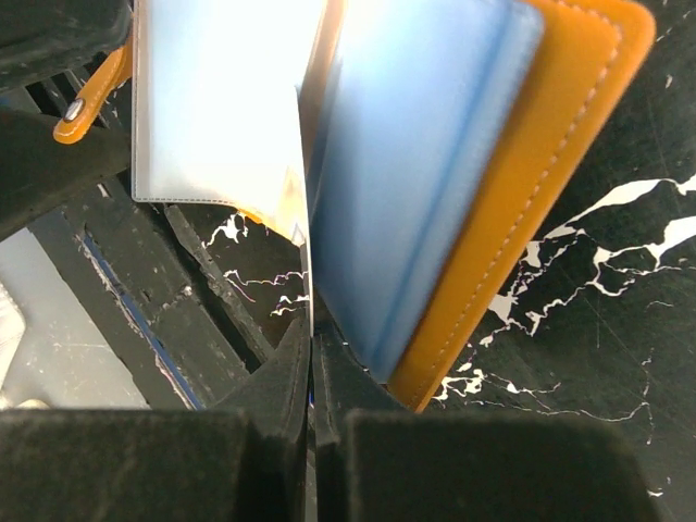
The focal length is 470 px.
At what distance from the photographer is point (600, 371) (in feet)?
0.46

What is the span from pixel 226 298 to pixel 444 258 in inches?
5.94

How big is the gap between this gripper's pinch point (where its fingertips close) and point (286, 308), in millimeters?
56

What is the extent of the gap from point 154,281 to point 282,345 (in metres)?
0.17

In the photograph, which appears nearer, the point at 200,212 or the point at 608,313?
the point at 608,313

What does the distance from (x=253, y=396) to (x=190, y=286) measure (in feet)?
0.57

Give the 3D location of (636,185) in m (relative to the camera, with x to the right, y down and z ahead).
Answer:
(0.069, -0.018, 0.117)

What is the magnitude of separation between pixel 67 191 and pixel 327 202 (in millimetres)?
112

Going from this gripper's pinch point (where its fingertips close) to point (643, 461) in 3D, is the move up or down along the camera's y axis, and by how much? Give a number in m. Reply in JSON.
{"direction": "down", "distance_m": 0.039}

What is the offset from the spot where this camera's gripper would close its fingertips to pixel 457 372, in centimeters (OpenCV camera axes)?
(4.9, 1.8, 1.9)

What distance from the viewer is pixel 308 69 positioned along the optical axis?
0.460 feet

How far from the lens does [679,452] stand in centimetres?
13.7

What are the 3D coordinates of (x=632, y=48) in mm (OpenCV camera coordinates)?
(42, -31, 72)

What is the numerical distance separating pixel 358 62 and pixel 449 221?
0.05m

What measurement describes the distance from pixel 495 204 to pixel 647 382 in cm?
8.1

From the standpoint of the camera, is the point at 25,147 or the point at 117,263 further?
the point at 117,263

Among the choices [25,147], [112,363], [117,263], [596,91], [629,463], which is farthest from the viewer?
[112,363]

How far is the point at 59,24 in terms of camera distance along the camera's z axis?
0.297 feet

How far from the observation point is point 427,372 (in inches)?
4.46

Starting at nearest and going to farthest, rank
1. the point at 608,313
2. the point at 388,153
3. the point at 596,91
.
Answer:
1. the point at 596,91
2. the point at 388,153
3. the point at 608,313

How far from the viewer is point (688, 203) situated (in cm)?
11.3

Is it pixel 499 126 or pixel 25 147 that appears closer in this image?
pixel 499 126

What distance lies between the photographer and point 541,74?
0.266 ft

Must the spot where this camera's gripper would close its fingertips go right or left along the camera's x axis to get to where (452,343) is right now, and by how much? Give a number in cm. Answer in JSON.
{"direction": "right", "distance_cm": 3.5}

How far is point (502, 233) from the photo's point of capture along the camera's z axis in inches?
3.65

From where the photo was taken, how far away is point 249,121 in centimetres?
15.5

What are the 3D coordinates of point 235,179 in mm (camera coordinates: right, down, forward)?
(-41, -29, 167)
